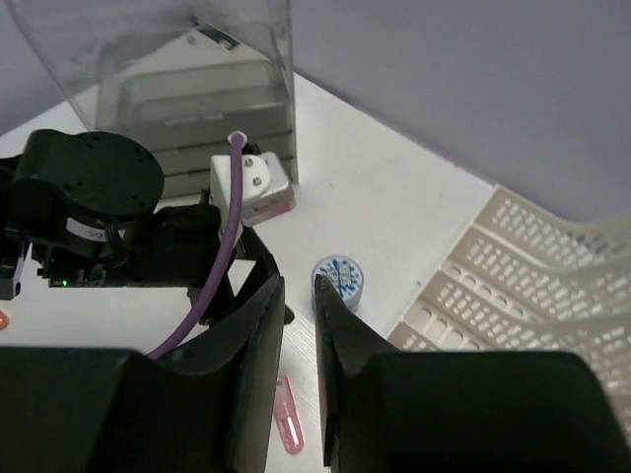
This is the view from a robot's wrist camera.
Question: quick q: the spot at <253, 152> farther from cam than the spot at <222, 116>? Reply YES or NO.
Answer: NO

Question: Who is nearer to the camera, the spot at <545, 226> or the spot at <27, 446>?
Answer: The spot at <27, 446>

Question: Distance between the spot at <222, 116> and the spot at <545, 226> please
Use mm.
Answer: About 446 mm

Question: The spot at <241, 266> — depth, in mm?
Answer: About 536 mm

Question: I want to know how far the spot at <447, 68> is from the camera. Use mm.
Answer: About 537 mm

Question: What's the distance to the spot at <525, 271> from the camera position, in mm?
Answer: About 480 mm

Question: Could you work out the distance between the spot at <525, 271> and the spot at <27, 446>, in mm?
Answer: About 533 mm

